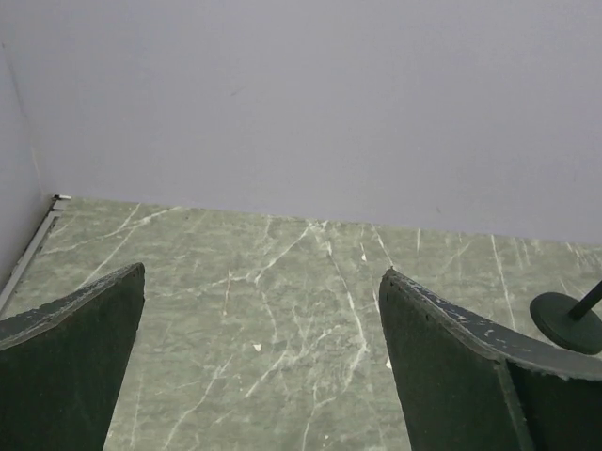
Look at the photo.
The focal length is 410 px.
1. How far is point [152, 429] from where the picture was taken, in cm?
about 42.6 cm
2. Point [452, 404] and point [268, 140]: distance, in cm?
about 58.5 cm
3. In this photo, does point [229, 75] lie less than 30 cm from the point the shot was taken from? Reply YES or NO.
NO
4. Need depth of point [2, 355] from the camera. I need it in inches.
about 2.8 in
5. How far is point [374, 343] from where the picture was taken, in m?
about 0.563 m
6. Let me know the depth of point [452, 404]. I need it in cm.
about 8.9 cm
